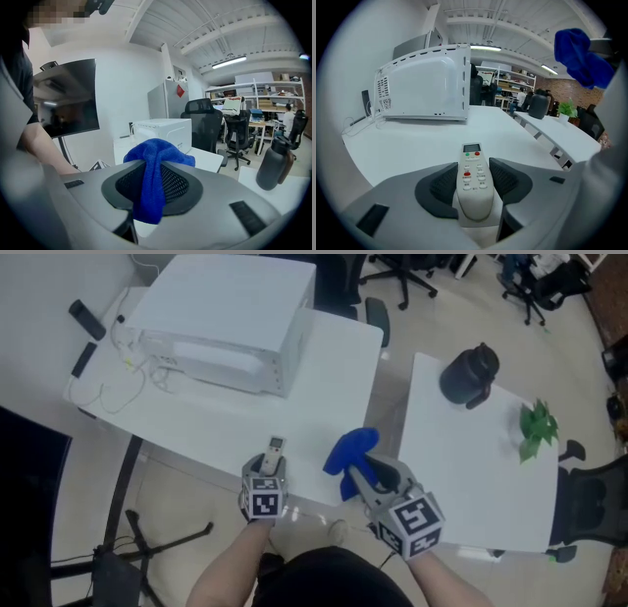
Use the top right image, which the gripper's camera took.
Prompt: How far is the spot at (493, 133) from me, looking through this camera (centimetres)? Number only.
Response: 22.5

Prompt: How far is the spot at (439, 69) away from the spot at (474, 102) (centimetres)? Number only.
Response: 71.5

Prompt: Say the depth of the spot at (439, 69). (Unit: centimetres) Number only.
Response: 16.1

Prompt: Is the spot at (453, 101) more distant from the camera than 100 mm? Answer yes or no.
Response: yes

